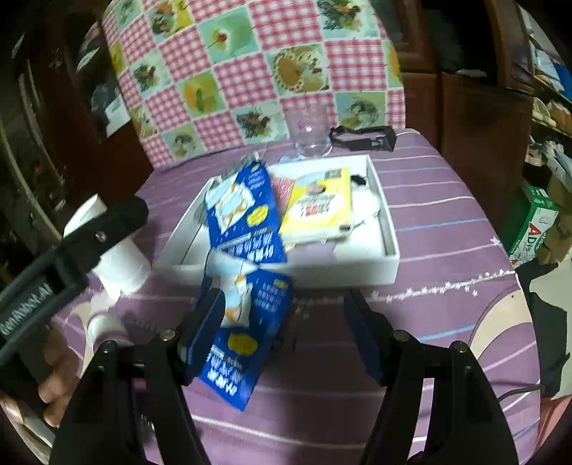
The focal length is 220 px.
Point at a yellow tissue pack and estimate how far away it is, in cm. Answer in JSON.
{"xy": [318, 212], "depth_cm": 19.6}
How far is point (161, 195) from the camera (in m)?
0.50
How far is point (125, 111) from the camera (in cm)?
52.0
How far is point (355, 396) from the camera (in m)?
0.12
